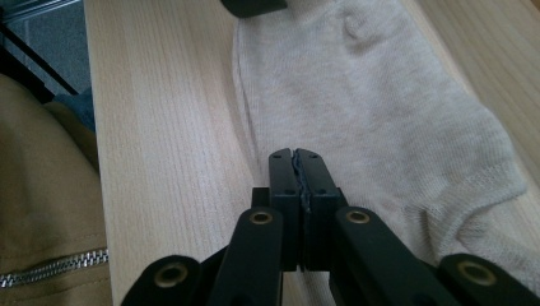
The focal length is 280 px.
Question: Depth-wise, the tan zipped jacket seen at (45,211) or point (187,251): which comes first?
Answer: point (187,251)

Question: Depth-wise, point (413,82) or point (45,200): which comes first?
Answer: point (413,82)

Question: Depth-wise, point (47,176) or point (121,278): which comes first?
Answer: point (121,278)

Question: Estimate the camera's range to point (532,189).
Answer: 10.3 cm

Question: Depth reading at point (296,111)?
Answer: 12.3 cm

